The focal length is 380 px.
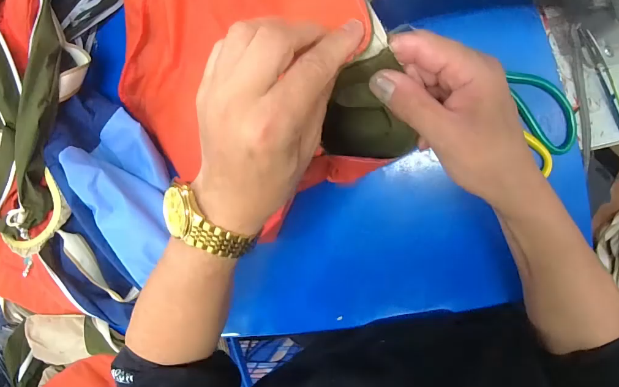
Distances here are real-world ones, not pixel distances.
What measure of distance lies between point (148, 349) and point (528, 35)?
47.6cm

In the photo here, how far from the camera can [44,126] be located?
40.3 cm

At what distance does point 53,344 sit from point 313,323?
0.56 meters

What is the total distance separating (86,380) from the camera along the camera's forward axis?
684mm

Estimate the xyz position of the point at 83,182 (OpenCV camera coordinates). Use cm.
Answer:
(-27.0, -1.7, 39.5)

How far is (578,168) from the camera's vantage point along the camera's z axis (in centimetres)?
31.7

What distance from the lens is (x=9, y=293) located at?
0.64 meters

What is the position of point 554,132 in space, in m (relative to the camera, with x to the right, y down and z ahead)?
(0.249, -0.065, 0.321)

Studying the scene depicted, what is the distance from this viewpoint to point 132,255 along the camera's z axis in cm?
41.8

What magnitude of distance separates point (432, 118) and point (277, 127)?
9.5 centimetres

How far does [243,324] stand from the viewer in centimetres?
50.8

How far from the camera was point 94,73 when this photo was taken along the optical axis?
1.667 ft

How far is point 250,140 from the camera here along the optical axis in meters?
0.19

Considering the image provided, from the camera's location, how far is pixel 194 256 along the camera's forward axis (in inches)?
10.17

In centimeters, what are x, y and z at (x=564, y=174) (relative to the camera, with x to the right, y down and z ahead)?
(26.1, -2.3, 32.2)
